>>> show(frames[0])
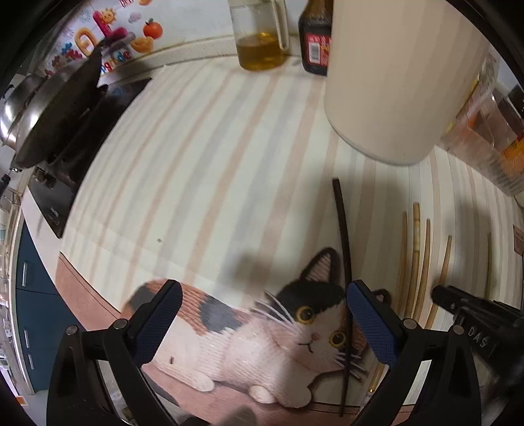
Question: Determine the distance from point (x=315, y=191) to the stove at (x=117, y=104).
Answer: 46.1 cm

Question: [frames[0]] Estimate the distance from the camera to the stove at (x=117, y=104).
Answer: 30.3 cm

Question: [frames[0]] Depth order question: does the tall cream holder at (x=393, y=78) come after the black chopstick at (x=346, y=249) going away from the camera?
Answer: no

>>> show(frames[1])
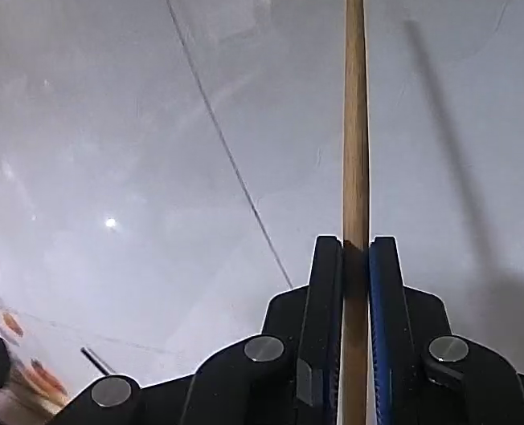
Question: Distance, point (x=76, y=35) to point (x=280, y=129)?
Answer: 9.5 cm

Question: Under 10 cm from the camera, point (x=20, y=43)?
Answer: no

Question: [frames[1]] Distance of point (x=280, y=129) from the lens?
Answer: 15.6 cm

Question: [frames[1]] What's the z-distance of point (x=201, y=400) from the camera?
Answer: 6.8 cm

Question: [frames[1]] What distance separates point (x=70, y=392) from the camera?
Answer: 49.8 cm

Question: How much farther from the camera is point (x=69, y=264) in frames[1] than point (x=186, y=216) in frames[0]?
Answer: 9.9 cm

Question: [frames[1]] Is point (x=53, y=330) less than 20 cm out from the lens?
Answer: no

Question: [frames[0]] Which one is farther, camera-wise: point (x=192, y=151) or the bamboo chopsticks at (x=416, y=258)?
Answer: point (x=192, y=151)

